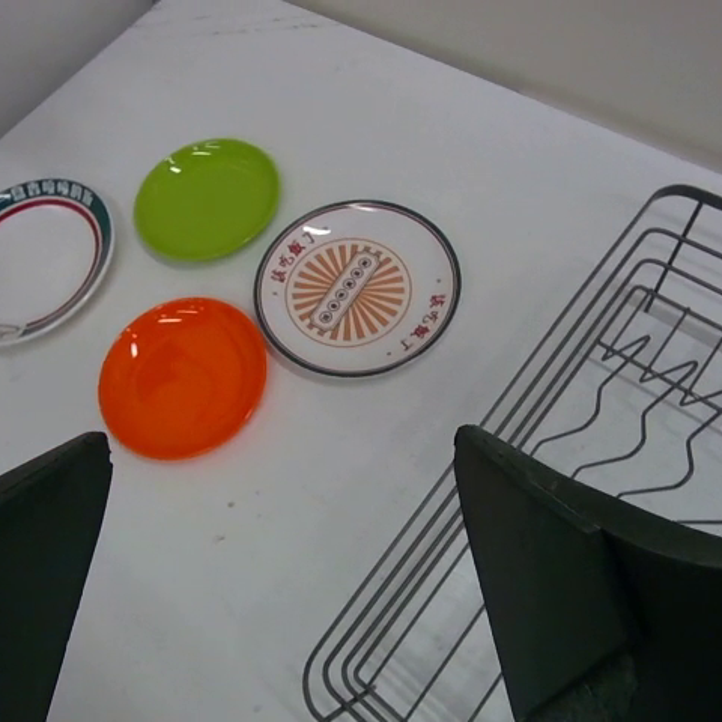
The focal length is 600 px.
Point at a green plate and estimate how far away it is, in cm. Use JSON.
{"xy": [206, 199], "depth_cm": 60.2}
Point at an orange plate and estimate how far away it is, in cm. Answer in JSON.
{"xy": [184, 372], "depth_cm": 52.1}
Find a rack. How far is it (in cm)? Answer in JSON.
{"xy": [646, 394], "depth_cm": 44.7}
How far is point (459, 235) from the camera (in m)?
0.536
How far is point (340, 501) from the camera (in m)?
0.455
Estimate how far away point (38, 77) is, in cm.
73.9
